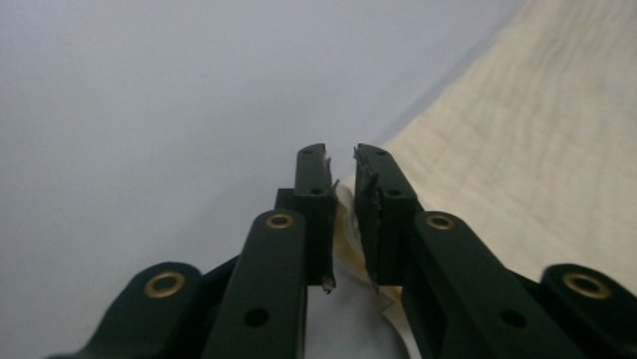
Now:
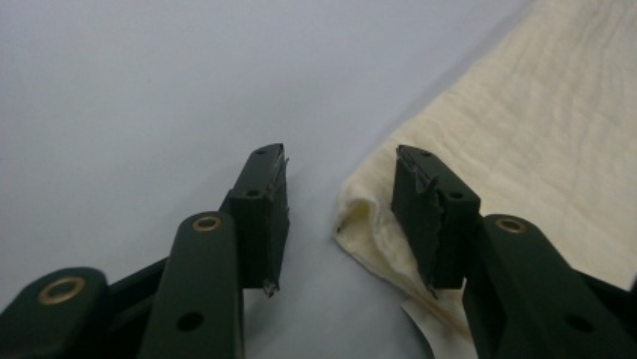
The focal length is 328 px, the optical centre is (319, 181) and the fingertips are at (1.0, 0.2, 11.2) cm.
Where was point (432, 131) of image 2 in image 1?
[408, 151]
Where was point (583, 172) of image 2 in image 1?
[542, 187]
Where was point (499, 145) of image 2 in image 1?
[467, 163]
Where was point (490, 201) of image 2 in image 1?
[460, 212]
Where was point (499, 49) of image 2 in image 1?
[467, 75]
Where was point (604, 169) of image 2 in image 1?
[561, 183]
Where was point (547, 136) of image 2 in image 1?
[510, 155]
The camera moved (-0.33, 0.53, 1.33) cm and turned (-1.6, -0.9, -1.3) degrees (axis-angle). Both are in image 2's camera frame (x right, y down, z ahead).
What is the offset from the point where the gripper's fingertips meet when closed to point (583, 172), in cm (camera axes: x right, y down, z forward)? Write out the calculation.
In image 1: (542, 187)
Lens distortion: small
With the camera's turn undone = (542, 187) rotated by (1.6, 0.9, 1.3) degrees = (549, 183)
Parallax in x = 549 − 583 = -34 px
Pixels from centre = 549 − 319 = 230 px
Depth = (focal length × move right − pixels from centre × move ahead) ÷ parallax = (328 × (-0.33) − 230 × 1.33) ÷ (-34) = (-108.24 − 305.9) ÷ (-34) = -414.14 ÷ (-34) = 12.2 cm
Right of the camera = (x − centre x) × depth ÷ focal length = (583 − 319) × 12.2 ÷ 328 = 9.8 cm
Down from the camera = (y − centre y) × depth ÷ focal length = (172 − 181) × 12.2 ÷ 328 = -0.3 cm
From the fingertips = (right, down, depth) − fingertips = (9.8, -0.3, 12.2) − (1.0, 0.2, 11.2) = (8.8, -0.5, 1.0) cm
Between the fingers? no
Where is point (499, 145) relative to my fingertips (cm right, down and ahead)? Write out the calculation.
In image 1: (467, 163)
Lens distortion: small
With the camera's turn undone = (467, 163) rotated by (1.6, 0.9, 1.3) degrees = (474, 157)
Parallax in x = 474 − 499 = -25 px
Pixels from centre = 474 − 319 = 155 px
Depth = (focal length × move right − pixels from centre × move ahead) ÷ parallax = (328 × (-0.33) − 155 × 1.33) ÷ (-25) = (-108.24 − 206.15) ÷ (-25) = -314.39 ÷ (-25) = 12.6 cm
Right of the camera = (x − centre x) × depth ÷ focal length = (499 − 319) × 12.6 ÷ 328 = 6.9 cm
Down from the camera = (y − centre y) × depth ÷ focal length = (145 − 181) × 12.6 ÷ 328 = -1.4 cm
From the fingertips = (right, down, depth) − fingertips = (6.9, -1.4, 12.6) − (1.0, 0.2, 11.2) = (5.9, -1.6, 1.4) cm
Between the fingers? no
